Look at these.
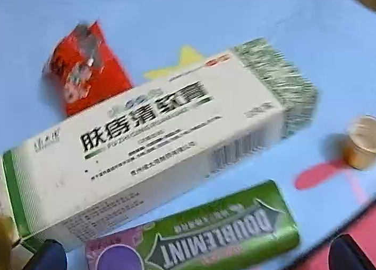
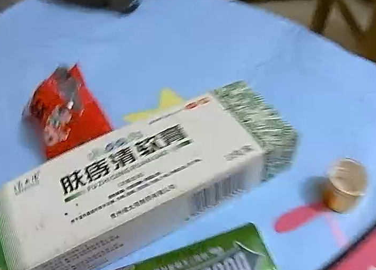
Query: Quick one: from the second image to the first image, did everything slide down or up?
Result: Up
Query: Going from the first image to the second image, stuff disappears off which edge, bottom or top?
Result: Bottom
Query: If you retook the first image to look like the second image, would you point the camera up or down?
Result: Up
